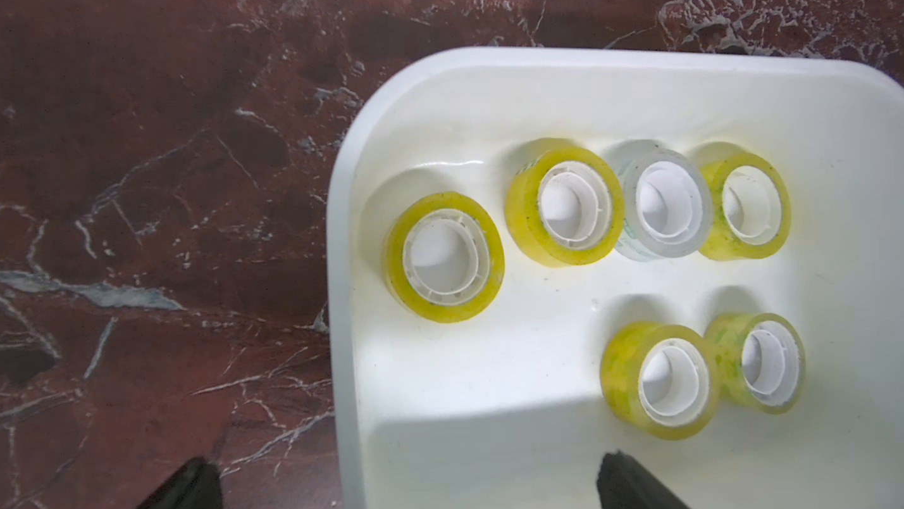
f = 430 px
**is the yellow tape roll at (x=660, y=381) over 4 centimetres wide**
yes

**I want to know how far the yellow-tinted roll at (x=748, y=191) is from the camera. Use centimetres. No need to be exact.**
21 centimetres

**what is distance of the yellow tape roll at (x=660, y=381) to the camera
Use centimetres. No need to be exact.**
20 centimetres

